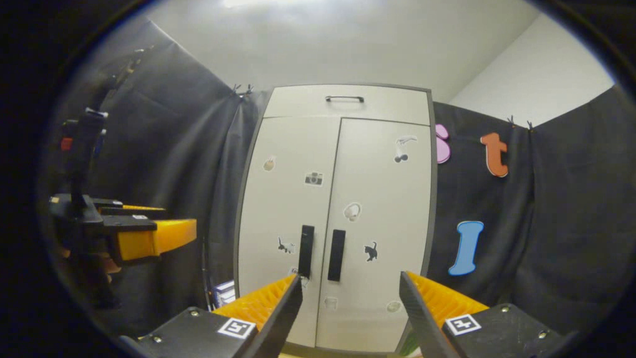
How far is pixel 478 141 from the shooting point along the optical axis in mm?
788

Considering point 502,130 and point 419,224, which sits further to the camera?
point 502,130

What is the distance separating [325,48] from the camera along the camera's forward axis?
5.860 feet

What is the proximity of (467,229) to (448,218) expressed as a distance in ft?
0.422

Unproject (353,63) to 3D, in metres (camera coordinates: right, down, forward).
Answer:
(0.357, -1.560, 1.969)

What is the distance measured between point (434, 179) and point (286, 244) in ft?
1.416

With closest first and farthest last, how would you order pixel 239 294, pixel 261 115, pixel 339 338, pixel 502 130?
pixel 339 338 → pixel 239 294 → pixel 261 115 → pixel 502 130

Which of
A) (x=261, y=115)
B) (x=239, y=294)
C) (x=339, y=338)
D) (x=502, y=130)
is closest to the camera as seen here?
(x=339, y=338)

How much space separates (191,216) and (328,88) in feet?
2.800

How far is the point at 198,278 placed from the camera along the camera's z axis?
31.90 inches

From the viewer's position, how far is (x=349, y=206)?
1.558 feet

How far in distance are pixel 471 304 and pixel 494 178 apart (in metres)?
1.052

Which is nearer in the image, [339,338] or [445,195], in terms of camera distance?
[339,338]

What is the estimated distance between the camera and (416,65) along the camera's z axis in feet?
5.864

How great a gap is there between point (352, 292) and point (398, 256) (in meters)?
0.158

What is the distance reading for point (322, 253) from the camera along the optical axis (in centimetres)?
45.9

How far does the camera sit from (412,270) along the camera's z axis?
405 mm

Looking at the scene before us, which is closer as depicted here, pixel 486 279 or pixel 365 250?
pixel 365 250

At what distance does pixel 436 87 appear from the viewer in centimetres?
205.4

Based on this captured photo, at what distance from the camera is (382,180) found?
475 millimetres

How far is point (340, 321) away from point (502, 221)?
3.128ft

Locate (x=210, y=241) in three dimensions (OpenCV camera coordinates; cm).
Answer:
(-59.0, 35.6, 91.4)

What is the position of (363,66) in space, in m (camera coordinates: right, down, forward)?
(0.474, -1.540, 1.997)
